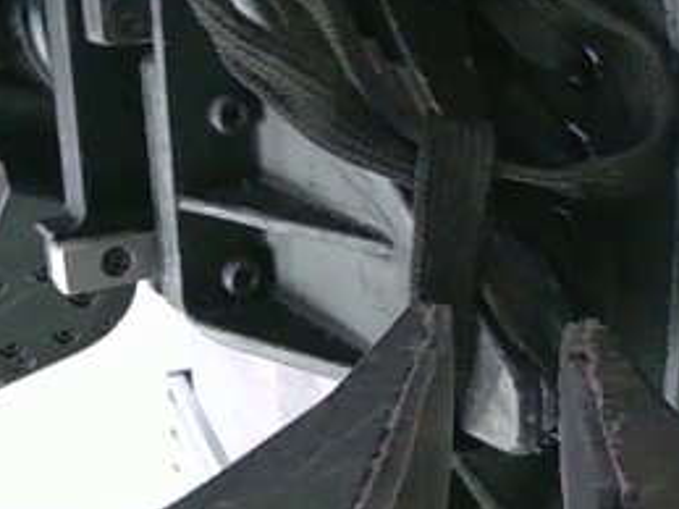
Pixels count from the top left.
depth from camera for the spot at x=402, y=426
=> 4.0 inches
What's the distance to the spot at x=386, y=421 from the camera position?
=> 4.0 inches
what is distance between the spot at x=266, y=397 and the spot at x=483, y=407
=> 16.7 inches
